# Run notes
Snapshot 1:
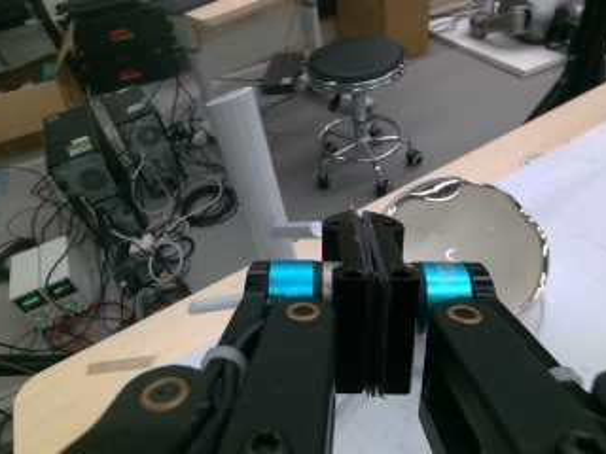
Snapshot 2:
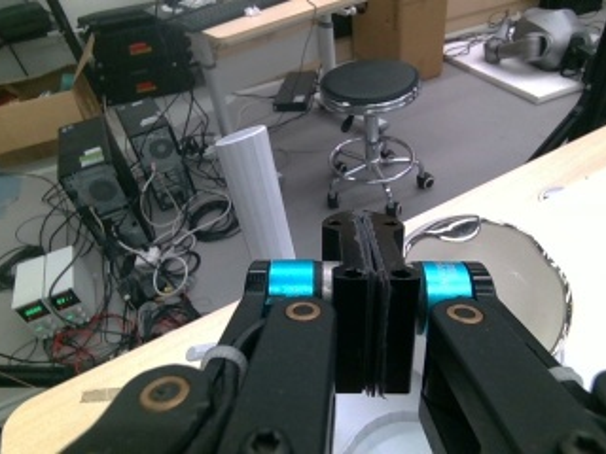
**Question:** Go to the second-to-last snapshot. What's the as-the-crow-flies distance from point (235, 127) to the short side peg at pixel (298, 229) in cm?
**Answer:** 4.9 centimeters

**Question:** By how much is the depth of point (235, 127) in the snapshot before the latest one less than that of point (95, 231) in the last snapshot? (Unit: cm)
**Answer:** 125.7 centimeters

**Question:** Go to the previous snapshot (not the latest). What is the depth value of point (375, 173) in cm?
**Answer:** 161.4 centimeters

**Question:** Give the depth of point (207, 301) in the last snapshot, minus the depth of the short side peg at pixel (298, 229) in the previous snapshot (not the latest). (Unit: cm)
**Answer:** 116.7 centimeters

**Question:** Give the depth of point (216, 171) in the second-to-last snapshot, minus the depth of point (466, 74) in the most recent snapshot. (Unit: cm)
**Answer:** -56.5 centimeters

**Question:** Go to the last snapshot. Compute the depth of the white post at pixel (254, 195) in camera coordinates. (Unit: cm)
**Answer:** 15.9 centimeters

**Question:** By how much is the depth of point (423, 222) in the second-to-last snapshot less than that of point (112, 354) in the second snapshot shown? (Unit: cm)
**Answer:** 85.7 centimeters

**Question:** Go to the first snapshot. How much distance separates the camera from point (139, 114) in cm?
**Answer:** 148.8 centimeters

